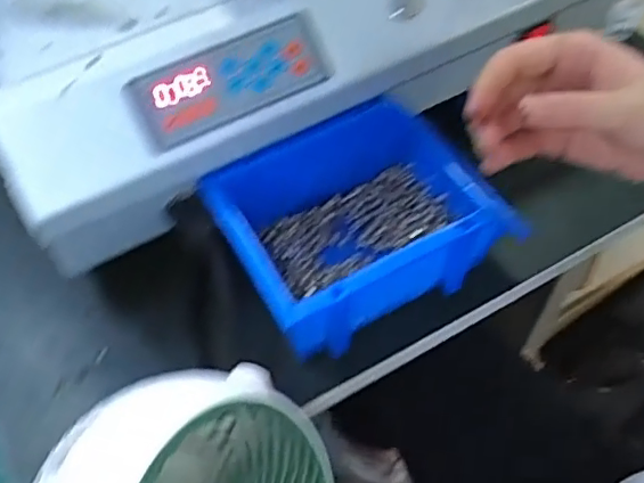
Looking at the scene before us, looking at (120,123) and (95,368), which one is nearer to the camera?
(120,123)

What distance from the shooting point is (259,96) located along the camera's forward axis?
0.39 m

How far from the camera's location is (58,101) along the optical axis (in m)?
0.36

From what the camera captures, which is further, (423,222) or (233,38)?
(423,222)

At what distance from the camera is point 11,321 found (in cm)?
45.3

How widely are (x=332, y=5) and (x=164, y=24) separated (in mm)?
101

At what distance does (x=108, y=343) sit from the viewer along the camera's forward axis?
1.436 ft

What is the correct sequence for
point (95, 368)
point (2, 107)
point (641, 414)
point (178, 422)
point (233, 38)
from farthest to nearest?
point (641, 414) → point (95, 368) → point (233, 38) → point (2, 107) → point (178, 422)

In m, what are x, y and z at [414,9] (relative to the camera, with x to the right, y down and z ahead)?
(0.058, -0.146, 0.419)

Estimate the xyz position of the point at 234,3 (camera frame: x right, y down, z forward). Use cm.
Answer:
(-5.2, -14.2, 39.6)

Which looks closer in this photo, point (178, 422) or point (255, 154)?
point (178, 422)

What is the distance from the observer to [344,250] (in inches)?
18.44

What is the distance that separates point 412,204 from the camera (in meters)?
0.48

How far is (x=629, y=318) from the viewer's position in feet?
3.19

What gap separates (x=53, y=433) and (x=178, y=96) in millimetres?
223

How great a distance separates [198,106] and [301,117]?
6.5 cm

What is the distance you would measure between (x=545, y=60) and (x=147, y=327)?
29.0cm

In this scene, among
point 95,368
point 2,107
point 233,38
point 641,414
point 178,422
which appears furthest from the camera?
point 641,414

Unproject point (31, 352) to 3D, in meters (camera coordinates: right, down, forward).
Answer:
(-0.194, 0.074, 0.443)

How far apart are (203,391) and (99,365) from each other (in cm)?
15.1

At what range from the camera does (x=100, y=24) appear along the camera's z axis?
1.282ft

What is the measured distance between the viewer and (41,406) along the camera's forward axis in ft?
1.39

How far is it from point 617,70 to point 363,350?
0.734 ft
